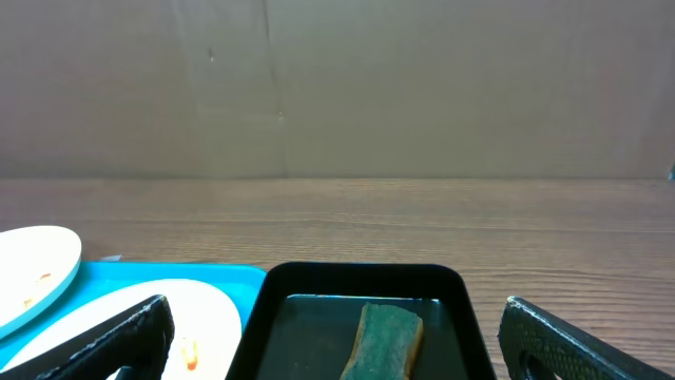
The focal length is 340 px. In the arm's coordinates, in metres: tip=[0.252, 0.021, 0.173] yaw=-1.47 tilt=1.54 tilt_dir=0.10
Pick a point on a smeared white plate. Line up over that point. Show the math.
Smeared white plate: pixel (207, 321)
Where the gripper would land: below the image
Offset right in the image ≈ -0.129 m
Offset up in the image ≈ 0.161 m
Image right, in the arm's axes = (cos(yaw), sin(yaw)) = (cos(-1.47), sin(-1.47)) = (0.101, -0.995)
Image up, in the arm's axes = (-sin(yaw), cos(yaw)) = (0.995, 0.101)
Move = offset right × image right + offset up × image up = -0.129 × (0.101, -0.995) + 0.161 × (0.995, 0.101) = (0.147, 0.145) m
Target = tip + move = (0.252, 0.021) + (0.147, 0.145) = (0.399, 0.166) m
Distance to move = √(0.147² + 0.145²) = 0.206 m
Lined up before the move (within 0.02 m)? 0.206 ≥ 0.02, so no
